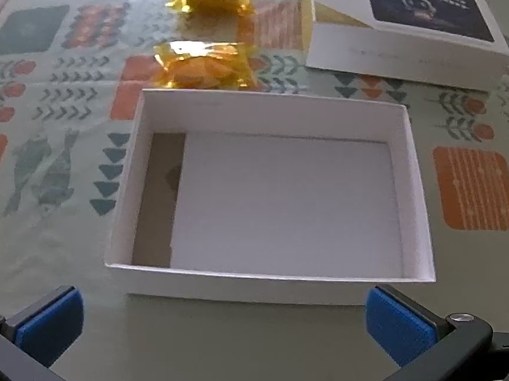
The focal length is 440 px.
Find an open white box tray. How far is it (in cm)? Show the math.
Location: (136, 163)
Edge pixels: (268, 303), (279, 93)
Apparent size = √((279 − 268)² + (303 − 93)²) = 210 px
Physical size ≈ 18.7 cm
Distance from the camera = focal length × physical size ÷ apparent size = 440 × 18.7 ÷ 210 = 39.2 cm
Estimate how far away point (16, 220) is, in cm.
40.6
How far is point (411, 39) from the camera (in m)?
0.441
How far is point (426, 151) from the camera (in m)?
0.445
